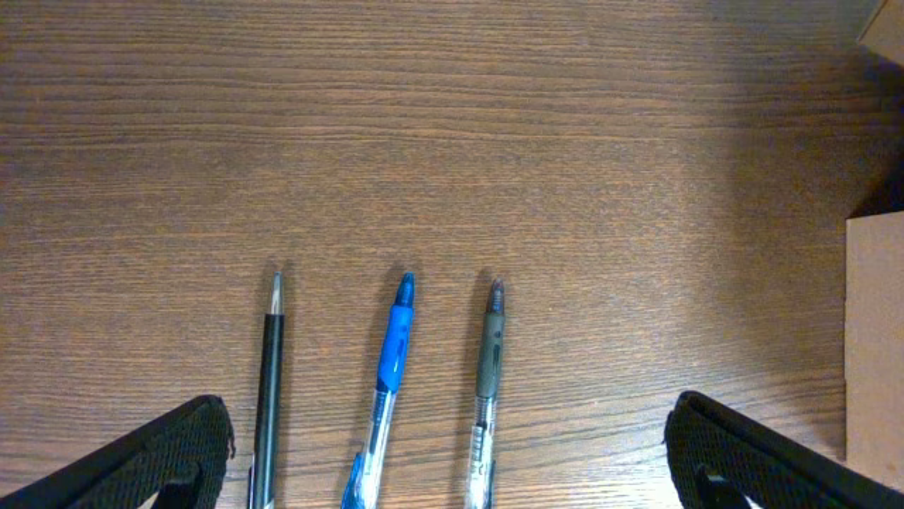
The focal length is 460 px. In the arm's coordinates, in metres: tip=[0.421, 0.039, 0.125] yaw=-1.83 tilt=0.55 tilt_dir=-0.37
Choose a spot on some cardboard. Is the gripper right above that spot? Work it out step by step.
Cardboard: at (873, 306)
Going straight down, the gripper lands at: (433, 347)
Offset right in the image ≈ 0.226 m
Offset up in the image ≈ 0.022 m
Image right, in the arm's axes = (cos(yaw), sin(yaw)) = (cos(-1.83), sin(-1.83)) = (-0.256, -0.967)
Image up, in the arm's axes = (-sin(yaw), cos(yaw)) = (0.967, -0.256)
Move = offset right · image right + offset up · image up = 0.226 · (-0.256, -0.967) + 0.022 · (0.967, -0.256) = (-0.037, -0.224) m
Target = tip + move = (0.421, 0.039) + (-0.037, -0.224) = (0.384, -0.185) m
Length of the move = √((-0.037)² + (-0.224)²) = 0.227 m
Lined up (within 0.02 m)? 0.227 ≥ 0.02, so no
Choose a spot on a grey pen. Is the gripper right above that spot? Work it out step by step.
Grey pen: at (482, 471)
Going straight down, the gripper lands at: (433, 347)
Offset right in the image ≈ 0.024 m
Offset up in the image ≈ -0.059 m
Image right, in the arm's axes = (cos(yaw), sin(yaw)) = (cos(-1.83), sin(-1.83)) = (-0.256, -0.967)
Image up, in the arm's axes = (-sin(yaw), cos(yaw)) = (0.967, -0.256)
Move = offset right · image right + offset up · image up = 0.024 · (-0.256, -0.967) + (-0.059) · (0.967, -0.256) = (-0.063, -0.008) m
Target = tip + move = (0.421, 0.039) + (-0.063, -0.008) = (0.358, 0.031) m
Length of the move = √((-0.063)² + (-0.008)²) = 0.064 m
Lined up (within 0.02 m)? 0.064 ≥ 0.02, so no
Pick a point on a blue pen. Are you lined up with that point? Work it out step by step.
Blue pen: at (362, 488)
Going straight down, the gripper lands at: (433, 347)
Offset right in the image ≈ -0.033 m
Offset up in the image ≈ -0.067 m
Image right, in the arm's axes = (cos(yaw), sin(yaw)) = (cos(-1.83), sin(-1.83)) = (-0.256, -0.967)
Image up, in the arm's axes = (-sin(yaw), cos(yaw)) = (0.967, -0.256)
Move = offset right · image right + offset up · image up = -0.033 · (-0.256, -0.967) + (-0.067) · (0.967, -0.256) = (-0.056, 0.049) m
Target = tip + move = (0.421, 0.039) + (-0.056, 0.049) = (0.365, 0.088) m
Length of the move = √((-0.056)² + 0.049²) = 0.074 m
Lined up (within 0.02 m)? 0.074 ≥ 0.02, so no
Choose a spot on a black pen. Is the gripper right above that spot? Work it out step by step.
Black pen: at (262, 474)
Going straight down, the gripper lands at: (433, 347)
Offset right in the image ≈ -0.080 m
Offset up in the image ≈ -0.058 m
Image right, in the arm's axes = (cos(yaw), sin(yaw)) = (cos(-1.83), sin(-1.83)) = (-0.256, -0.967)
Image up, in the arm's axes = (-sin(yaw), cos(yaw)) = (0.967, -0.256)
Move = offset right · image right + offset up · image up = -0.080 · (-0.256, -0.967) + (-0.058) · (0.967, -0.256) = (-0.036, 0.092) m
Target = tip + move = (0.421, 0.039) + (-0.036, 0.092) = (0.385, 0.131) m
Length of the move = √((-0.036)² + 0.092²) = 0.099 m
Lined up (within 0.02 m)? 0.099 ≥ 0.02, so no
